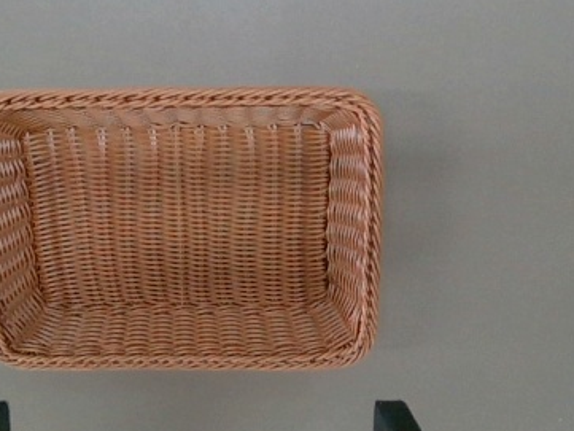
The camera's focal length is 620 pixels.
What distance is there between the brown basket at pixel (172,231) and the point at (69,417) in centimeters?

22.0

